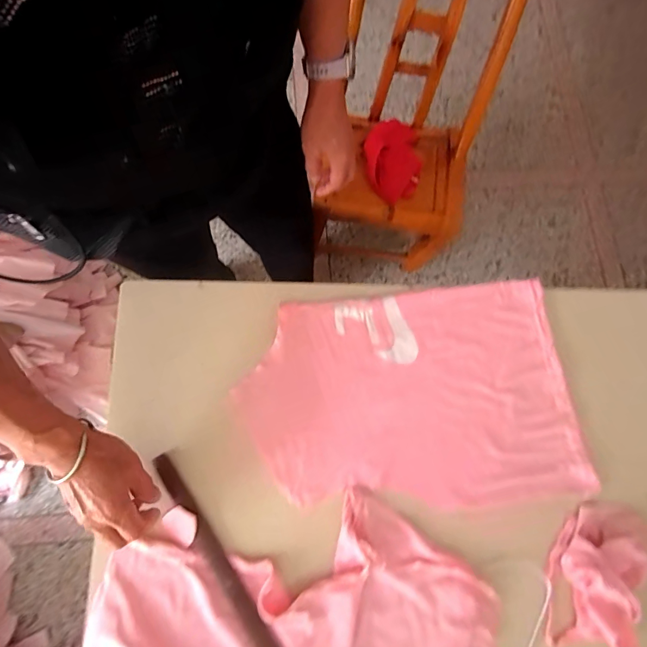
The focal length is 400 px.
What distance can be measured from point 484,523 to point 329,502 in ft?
0.617

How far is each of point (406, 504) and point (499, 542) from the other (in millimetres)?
116

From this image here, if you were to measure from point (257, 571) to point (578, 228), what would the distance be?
1.365 m

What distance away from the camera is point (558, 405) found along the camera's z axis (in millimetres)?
531

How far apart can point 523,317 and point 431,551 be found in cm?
31.8

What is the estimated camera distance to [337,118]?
0.476 m

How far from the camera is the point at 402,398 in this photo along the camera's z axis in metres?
0.518

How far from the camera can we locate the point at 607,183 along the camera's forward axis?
1310mm

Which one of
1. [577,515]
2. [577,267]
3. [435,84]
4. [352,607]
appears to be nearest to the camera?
[352,607]

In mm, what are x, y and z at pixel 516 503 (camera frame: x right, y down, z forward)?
(232, 219, 505)

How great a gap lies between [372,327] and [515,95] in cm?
127.9

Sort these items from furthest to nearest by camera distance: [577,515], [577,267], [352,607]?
[577,267], [577,515], [352,607]

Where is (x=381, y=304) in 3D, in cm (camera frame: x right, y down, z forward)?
(7.5, -2.6, 53.6)

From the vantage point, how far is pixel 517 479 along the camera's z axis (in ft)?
1.674

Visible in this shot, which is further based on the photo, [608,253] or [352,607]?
[608,253]

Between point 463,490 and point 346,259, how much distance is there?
844 mm

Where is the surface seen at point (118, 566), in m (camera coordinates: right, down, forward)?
(-0.237, 0.278, 0.441)

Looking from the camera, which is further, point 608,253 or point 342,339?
point 608,253

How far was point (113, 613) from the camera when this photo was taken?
42.7cm

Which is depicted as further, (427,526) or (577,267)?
(577,267)

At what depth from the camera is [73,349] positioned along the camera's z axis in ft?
3.255

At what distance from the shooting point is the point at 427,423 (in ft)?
1.693

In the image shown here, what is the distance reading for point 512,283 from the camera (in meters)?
0.560
